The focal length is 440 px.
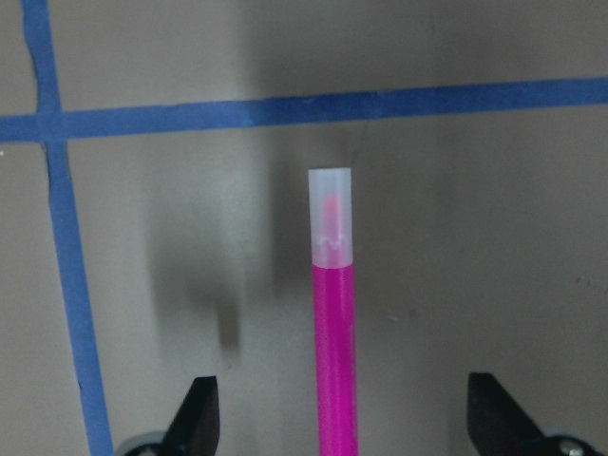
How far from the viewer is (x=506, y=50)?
0.161 metres

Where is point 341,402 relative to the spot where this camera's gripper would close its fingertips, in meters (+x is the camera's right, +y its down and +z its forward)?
(0.001, 0.010, 0.013)

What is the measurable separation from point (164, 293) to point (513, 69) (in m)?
0.156

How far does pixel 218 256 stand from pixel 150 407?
0.229 ft

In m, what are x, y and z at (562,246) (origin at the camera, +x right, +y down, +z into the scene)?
(0.101, 0.007, 0.173)

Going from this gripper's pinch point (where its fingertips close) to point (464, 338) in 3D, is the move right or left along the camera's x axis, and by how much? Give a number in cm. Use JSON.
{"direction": "right", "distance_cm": 5.1}

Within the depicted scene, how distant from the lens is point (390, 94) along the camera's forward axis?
0.162 m

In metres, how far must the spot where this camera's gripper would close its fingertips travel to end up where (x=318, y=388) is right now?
0.017

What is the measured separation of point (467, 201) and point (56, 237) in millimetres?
158

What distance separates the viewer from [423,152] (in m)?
0.166

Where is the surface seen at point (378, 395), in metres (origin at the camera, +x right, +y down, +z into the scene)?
(0.030, 0.068, 0.182)

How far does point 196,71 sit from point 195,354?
0.357 feet

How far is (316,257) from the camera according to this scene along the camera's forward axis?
167 millimetres

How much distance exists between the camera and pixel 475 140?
16.6 cm

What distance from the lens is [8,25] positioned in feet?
0.507

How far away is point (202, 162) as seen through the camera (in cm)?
16.4

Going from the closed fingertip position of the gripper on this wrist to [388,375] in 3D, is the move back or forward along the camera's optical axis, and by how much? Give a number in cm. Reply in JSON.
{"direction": "forward", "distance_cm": 2.0}

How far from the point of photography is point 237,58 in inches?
6.24

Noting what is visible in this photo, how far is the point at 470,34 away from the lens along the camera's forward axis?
15.9 cm

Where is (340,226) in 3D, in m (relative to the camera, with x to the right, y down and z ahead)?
(0.013, -0.001, 0.165)

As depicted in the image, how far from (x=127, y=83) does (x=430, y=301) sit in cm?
14.1
